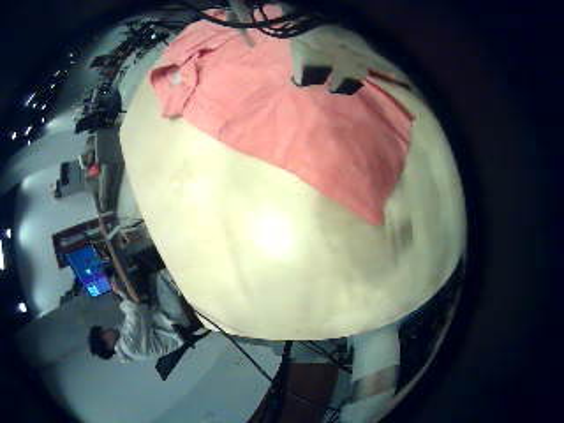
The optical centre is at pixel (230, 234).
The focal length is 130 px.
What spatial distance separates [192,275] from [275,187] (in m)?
0.24

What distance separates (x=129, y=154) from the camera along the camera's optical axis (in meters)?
0.29

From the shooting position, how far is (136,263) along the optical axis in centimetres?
164.6

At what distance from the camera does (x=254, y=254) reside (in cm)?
17.6

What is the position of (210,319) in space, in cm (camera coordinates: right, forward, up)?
(-5.3, 31.7, -23.2)

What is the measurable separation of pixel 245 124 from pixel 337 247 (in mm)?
171

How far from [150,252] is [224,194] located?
1806 millimetres

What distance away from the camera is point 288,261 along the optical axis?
0.15 meters

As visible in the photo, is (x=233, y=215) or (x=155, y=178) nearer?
(x=233, y=215)

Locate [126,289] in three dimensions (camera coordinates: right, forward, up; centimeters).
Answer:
(-78.5, 78.2, -41.9)

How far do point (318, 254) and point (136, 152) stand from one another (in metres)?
0.44

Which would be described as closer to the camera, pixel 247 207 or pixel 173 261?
pixel 247 207

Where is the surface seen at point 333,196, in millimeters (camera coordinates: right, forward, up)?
(91, 95, 34)

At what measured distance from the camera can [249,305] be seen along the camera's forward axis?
215 millimetres

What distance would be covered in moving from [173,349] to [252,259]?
1.16 metres

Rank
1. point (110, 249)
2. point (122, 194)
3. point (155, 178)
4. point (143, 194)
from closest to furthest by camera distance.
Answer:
point (155, 178) → point (143, 194) → point (110, 249) → point (122, 194)

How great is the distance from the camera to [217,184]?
171 millimetres

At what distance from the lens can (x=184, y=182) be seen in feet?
0.67

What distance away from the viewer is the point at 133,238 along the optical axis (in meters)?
2.23

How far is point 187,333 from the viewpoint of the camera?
0.86 metres

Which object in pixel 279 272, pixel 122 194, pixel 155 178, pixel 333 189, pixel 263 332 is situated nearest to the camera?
pixel 333 189

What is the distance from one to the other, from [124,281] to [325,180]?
1124 millimetres

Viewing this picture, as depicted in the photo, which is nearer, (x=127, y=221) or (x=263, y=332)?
(x=263, y=332)
